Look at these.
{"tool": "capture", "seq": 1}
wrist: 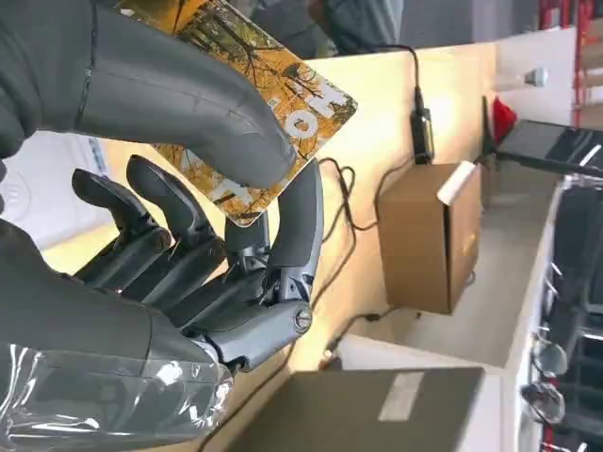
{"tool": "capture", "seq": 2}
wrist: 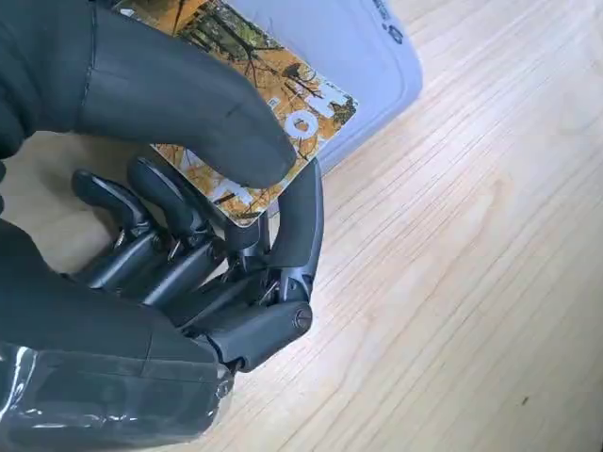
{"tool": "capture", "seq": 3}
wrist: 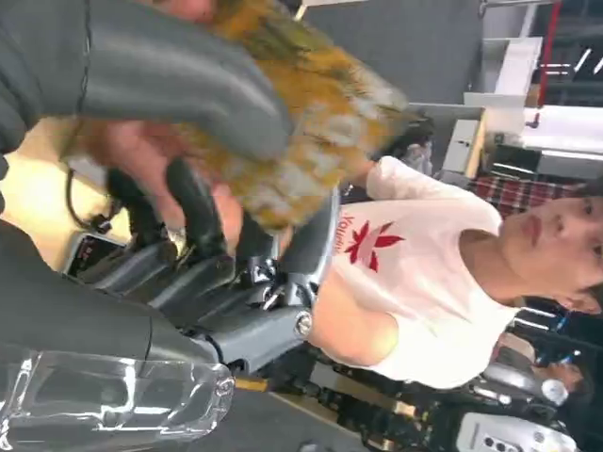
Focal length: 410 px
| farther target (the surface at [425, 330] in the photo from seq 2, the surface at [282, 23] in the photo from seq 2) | the surface at [425, 330] in the photo from seq 2 |
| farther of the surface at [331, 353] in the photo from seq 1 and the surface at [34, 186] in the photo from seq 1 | the surface at [331, 353] in the photo from seq 1 |
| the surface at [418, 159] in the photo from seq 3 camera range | 214.2 cm |
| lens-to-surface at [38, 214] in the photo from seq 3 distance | 39.1 cm |
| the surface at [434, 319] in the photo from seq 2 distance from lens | 21.0 cm |
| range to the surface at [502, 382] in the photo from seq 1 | 46.5 cm |
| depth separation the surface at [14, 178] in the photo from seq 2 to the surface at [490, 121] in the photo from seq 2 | 9.9 cm |
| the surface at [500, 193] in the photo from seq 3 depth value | 183.2 cm |
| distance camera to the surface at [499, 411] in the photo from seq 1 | 47.3 cm |
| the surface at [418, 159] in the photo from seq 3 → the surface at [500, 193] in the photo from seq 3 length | 45.8 cm |
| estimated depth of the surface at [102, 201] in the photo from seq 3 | 45.5 cm |
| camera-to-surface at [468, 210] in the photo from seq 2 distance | 22.7 cm |
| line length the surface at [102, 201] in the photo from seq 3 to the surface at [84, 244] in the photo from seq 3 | 5.3 cm |
